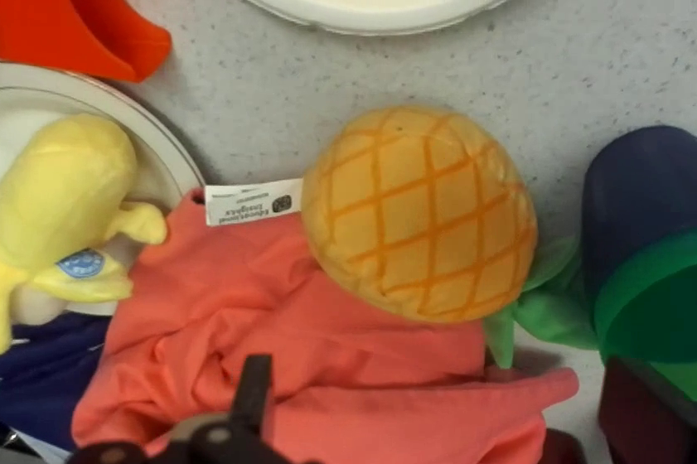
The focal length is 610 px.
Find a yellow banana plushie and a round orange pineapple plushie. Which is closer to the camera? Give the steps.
Yellow banana plushie: pixel (55, 198), depth ≈ 24.9 cm
Round orange pineapple plushie: pixel (419, 215), depth ≈ 22.4 cm
Compare the depths: 22.4 < 24.9
Closer: round orange pineapple plushie
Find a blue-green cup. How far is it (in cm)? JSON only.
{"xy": [682, 191], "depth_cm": 21.7}
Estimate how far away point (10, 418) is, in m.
0.409
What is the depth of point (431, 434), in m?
0.321
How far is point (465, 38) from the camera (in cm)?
24.2
